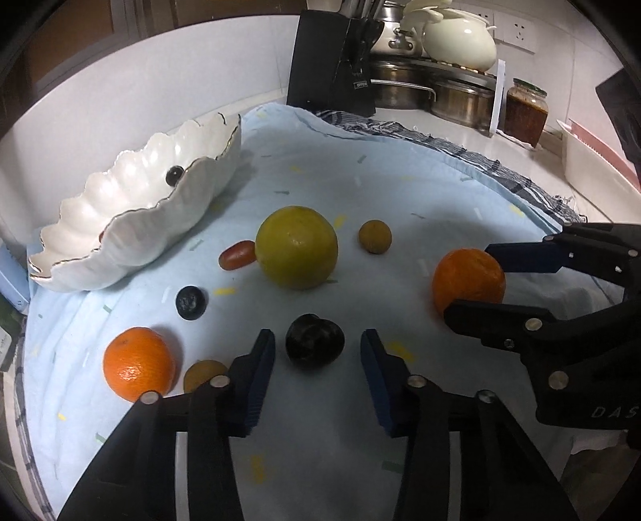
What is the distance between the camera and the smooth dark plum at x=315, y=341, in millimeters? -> Around 110 mm.
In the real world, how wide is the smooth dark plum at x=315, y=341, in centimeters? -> Around 2.8 cm.
